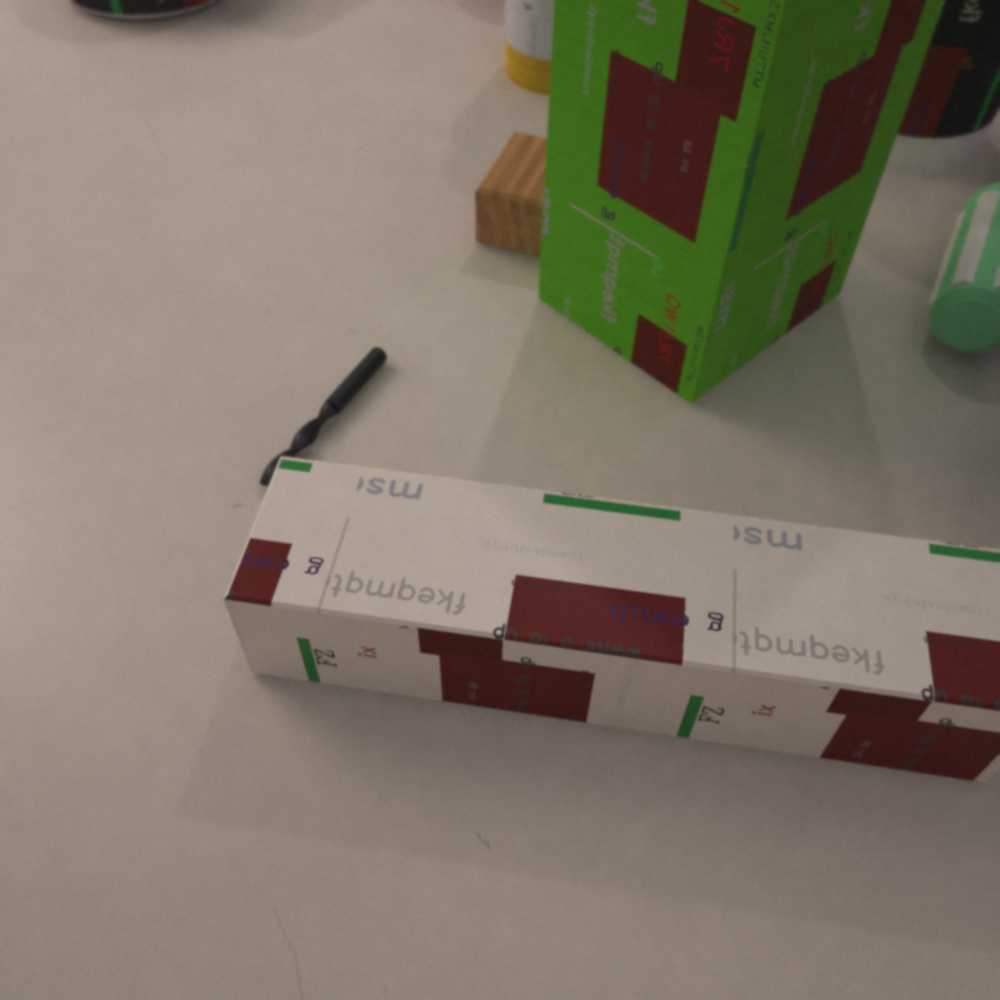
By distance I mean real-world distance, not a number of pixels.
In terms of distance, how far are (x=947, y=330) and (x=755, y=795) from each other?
168 mm

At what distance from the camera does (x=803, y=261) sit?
0.290 meters

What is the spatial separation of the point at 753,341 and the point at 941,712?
0.137 meters

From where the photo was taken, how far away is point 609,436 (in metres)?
0.287

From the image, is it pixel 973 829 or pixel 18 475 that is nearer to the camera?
pixel 973 829

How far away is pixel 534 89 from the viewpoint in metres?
0.409

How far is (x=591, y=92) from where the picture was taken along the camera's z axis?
25.7cm

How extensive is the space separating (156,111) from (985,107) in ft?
1.054

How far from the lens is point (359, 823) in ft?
0.702

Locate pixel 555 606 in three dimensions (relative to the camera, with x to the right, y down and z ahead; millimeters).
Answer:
(12, 23, 210)

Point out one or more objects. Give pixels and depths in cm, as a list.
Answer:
- block (513, 197): 32.5 cm

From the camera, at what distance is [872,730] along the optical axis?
21.1 centimetres

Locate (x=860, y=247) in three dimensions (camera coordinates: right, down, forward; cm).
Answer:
(12.8, -9.0, 34.6)

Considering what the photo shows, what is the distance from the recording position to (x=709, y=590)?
0.699 feet

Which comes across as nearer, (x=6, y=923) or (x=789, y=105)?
(x=6, y=923)

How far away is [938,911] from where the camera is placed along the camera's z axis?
0.204m

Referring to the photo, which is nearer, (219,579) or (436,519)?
(436,519)

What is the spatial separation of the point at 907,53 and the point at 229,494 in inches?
8.54
